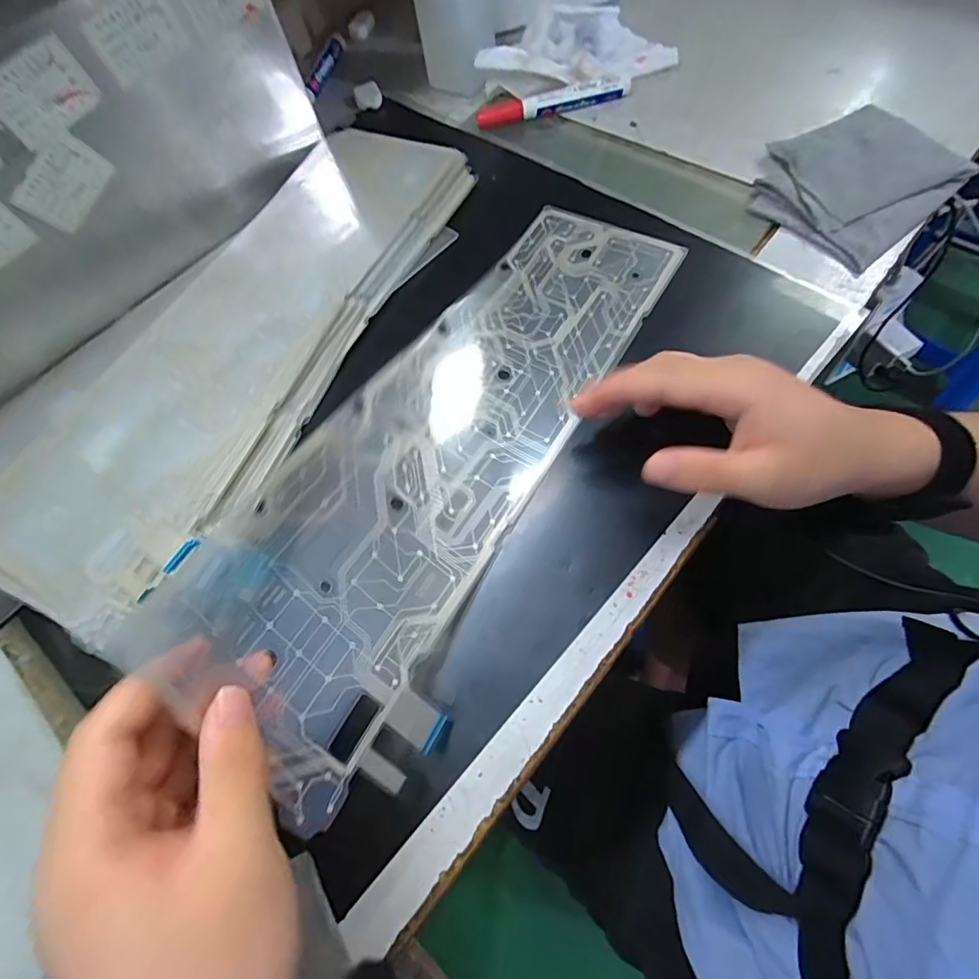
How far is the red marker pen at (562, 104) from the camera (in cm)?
46.5
